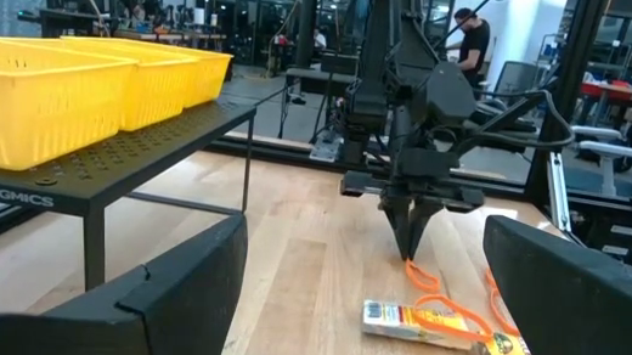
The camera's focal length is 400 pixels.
Q: lateral offset of the barcode at (374,308) from the end effector's fingertips. Give it in cm. 2.9 right
Specify the displacement of the fingertips to the yellow basket at (29,95), resolved along the gripper's left-right, up-down and forward-back axes. Give it in cm. 16.4 left, 1.8 up, 10.1 forward
If we only count the gripper's forward direction, how far is the barcode at (374,308) from the fingertips? Give it in cm. Number only. 19.6
How far is the yellow packet at (504,351) in front of your fingers, counting only the direction they point? Give it in cm. Number only. 15.7
What side-to-side motion aligns the claw with the yellow packet at (504,351)? Give it in cm. 13.5 right
